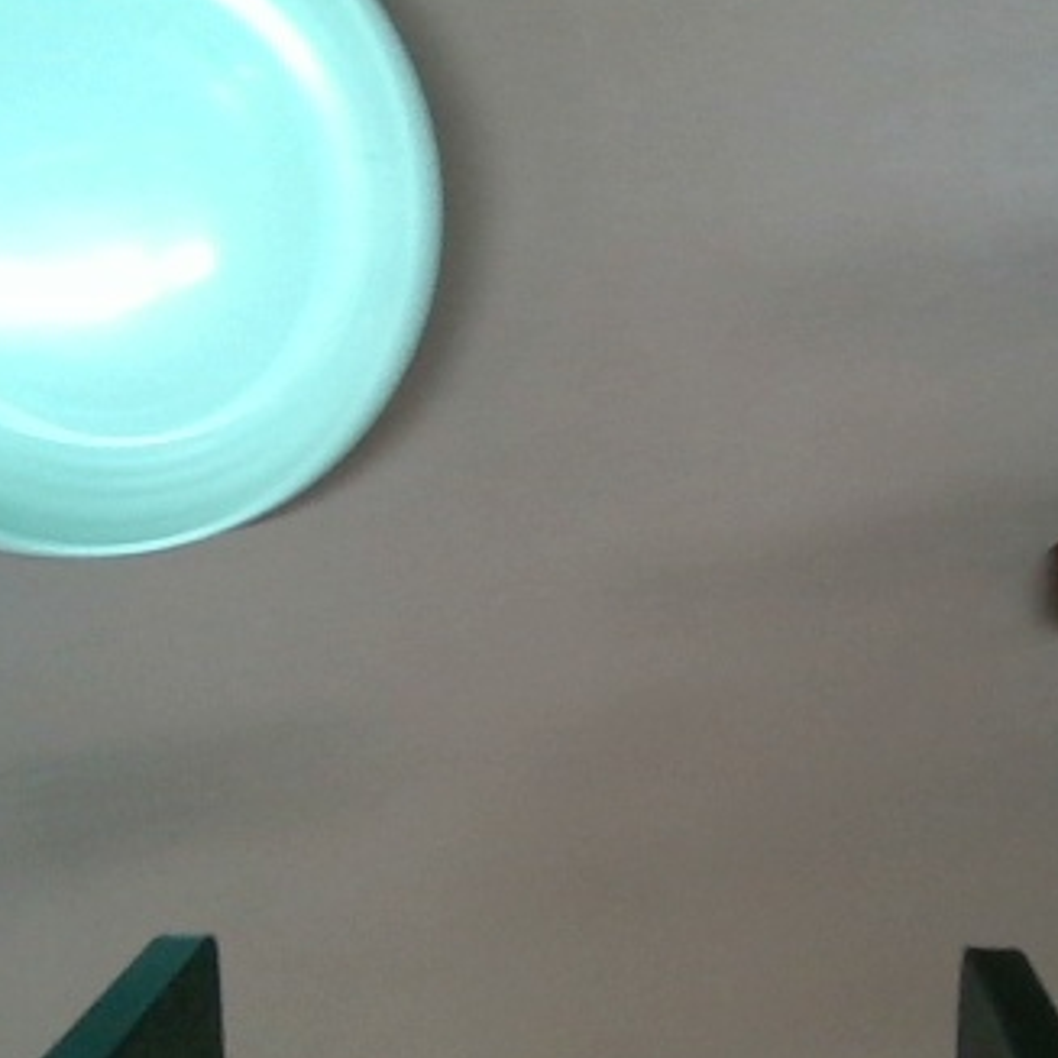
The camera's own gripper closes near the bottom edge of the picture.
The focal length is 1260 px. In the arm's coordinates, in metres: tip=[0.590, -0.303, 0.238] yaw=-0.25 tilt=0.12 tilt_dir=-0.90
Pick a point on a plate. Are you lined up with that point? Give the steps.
Plate: at (53, 153)
Where the gripper would land: (567, 619)
Offset right in the image ≈ -0.143 m
Offset up in the image ≈ 0.144 m
Image right, in the arm's axes = (cos(yaw), sin(yaw)) = (cos(-0.25), sin(-0.25)) = (0.969, -0.247)
Image up, in the arm's axes = (-sin(yaw), cos(yaw)) = (0.247, 0.969)
Move = offset right * image right + offset up * image up = -0.143 * (0.969, -0.247) + 0.144 * (0.247, 0.969) = (-0.103, 0.175) m
Target = tip + move = (0.590, -0.303) + (-0.103, 0.175) = (0.487, -0.128) m
Length of the move = sqrt((-0.103)^2 + 0.175^2) = 0.203 m
Lined up (within 0.02 m)? 0.203 >= 0.02, so no
